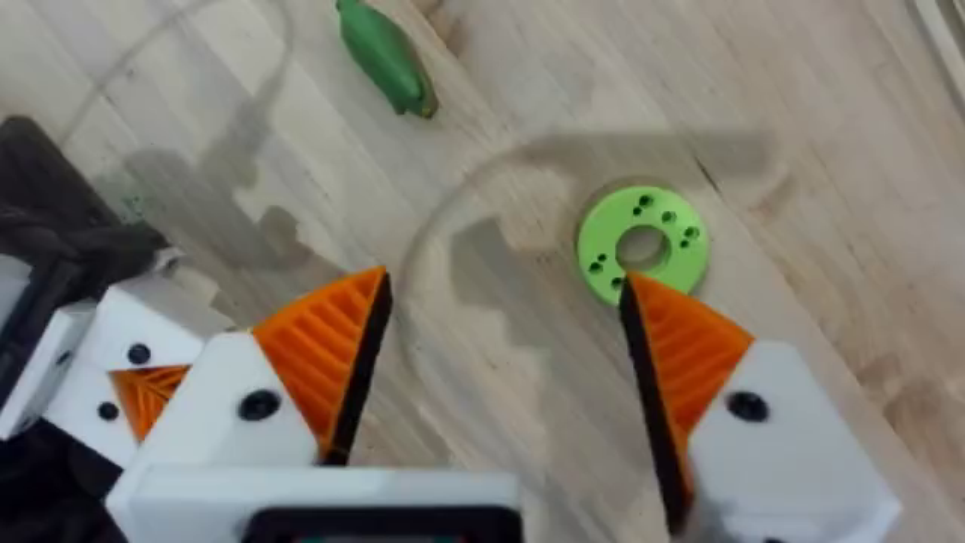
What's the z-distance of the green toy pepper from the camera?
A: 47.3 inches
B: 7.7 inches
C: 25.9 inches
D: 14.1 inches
D
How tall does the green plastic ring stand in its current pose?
0.8 inches
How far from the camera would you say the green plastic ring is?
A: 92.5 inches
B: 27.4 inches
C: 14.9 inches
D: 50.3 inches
C
